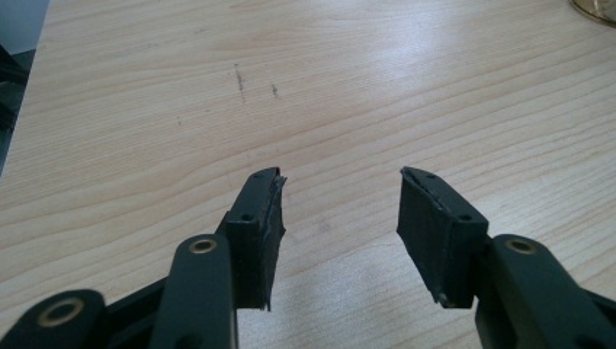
foreground pick, the point at (577,201) vs the point at (67,163): point at (577,201)
the point at (70,93) depth estimate (inches): 8.8
far object the point at (118,39) vs the point at (442,316): point at (118,39)
